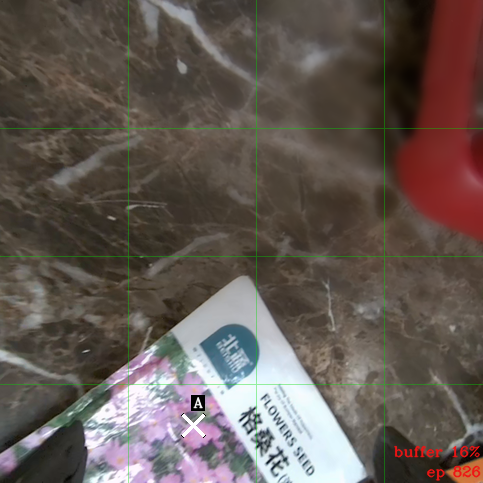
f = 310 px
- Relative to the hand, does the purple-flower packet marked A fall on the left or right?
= left
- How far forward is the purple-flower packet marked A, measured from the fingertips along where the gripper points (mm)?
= 32
